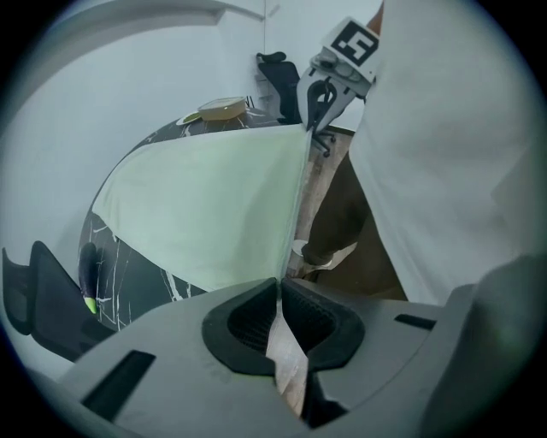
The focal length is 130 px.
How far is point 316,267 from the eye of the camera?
76.6 cm

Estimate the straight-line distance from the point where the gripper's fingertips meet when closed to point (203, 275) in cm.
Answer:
9.8

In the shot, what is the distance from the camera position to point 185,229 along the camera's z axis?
0.513ft

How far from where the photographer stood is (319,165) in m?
1.208

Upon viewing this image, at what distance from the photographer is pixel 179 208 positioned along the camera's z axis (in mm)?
172

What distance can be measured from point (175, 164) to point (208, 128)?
0.175 meters

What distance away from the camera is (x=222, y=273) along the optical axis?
131 millimetres

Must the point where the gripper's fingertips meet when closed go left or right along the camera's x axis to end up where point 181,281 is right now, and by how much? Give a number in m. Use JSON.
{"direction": "left", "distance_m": 0.123}

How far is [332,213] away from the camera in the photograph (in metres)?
0.336

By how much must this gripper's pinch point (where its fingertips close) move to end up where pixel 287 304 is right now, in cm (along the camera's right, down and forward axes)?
(0.2, 1.9, -1.4)

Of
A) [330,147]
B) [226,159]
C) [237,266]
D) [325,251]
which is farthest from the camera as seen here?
[330,147]

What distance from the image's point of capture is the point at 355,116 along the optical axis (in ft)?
4.117

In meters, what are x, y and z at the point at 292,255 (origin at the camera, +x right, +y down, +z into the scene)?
(0.115, 0.251, 0.829)

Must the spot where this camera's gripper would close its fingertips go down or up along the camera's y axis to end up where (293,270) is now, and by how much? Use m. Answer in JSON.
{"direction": "down", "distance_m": 0.287}

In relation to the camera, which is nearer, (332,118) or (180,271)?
(180,271)

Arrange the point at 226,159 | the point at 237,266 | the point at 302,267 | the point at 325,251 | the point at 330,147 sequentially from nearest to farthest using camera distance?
the point at 237,266 < the point at 226,159 < the point at 325,251 < the point at 302,267 < the point at 330,147

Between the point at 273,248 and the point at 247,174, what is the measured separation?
4.60 inches

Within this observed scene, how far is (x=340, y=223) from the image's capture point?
329 millimetres

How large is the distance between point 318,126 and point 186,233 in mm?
270

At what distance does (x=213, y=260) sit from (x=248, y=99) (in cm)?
140.8

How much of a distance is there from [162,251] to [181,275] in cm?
5.0

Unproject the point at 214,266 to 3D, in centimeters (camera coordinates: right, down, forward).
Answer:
(-7.1, 5.7, 13.6)

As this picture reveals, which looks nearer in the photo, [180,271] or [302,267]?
[180,271]

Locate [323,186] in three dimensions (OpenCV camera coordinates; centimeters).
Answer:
(42.4, -27.8, 108.1)

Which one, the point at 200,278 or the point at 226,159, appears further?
the point at 226,159

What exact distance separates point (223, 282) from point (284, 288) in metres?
0.071

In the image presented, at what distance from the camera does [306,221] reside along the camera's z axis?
0.937 metres
